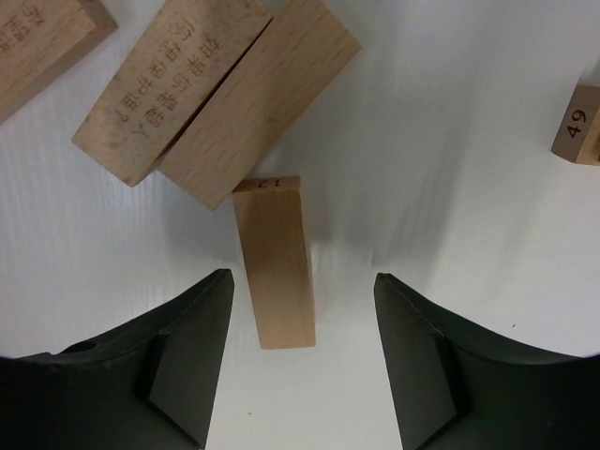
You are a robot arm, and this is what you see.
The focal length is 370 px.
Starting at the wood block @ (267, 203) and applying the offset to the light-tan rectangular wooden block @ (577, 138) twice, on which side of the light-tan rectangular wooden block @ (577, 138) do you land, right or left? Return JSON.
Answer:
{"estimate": "right"}
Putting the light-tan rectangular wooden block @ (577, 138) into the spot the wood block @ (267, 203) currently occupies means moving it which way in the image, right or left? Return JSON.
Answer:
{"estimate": "left"}
